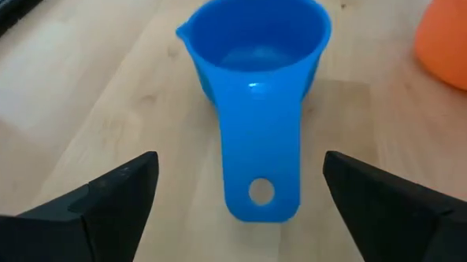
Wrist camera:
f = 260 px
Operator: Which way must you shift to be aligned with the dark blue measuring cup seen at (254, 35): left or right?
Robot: With the gripper as reference, the dark blue measuring cup seen at (254, 35) sits to the right.
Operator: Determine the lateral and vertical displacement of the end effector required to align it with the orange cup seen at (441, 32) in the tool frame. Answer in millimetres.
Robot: The sideways and vertical offset from the gripper's axis to the orange cup seen at (441, 32) is 122 millimetres right and 55 millimetres up.
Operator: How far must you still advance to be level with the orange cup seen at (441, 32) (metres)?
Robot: The approach-axis offset between the TCP and the orange cup seen at (441, 32) is 0.062 metres.
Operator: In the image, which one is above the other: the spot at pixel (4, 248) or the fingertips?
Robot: In the image, the fingertips are above the spot at pixel (4, 248).
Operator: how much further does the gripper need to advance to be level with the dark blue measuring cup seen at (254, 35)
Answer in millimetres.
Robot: Along where the gripper points, the separation between its tips and the dark blue measuring cup seen at (254, 35) is 93 millimetres.
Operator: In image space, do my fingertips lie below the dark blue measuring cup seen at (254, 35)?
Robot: Yes.
